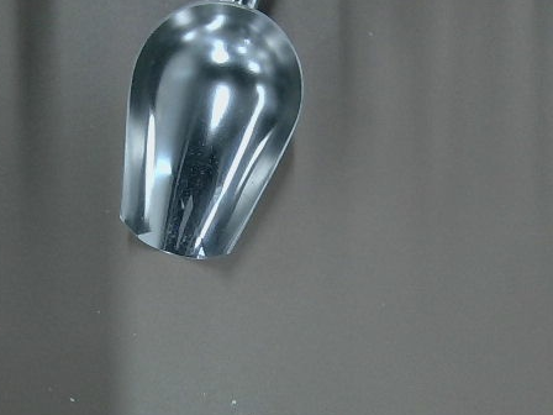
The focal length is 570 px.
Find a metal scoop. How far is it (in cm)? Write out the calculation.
Position in the image: (205, 134)
Endpoints: (129, 93), (300, 110)
Apparent size = √((300 - 129)² + (110 - 93)²) = 172 px
True size ≈ 9.8 cm
Distance from the camera = focal length × true size / apparent size = 570 × 9.8 / 172 = 32.5 cm
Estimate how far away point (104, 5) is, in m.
0.36
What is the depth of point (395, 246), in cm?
36.2
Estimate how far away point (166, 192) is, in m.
0.34
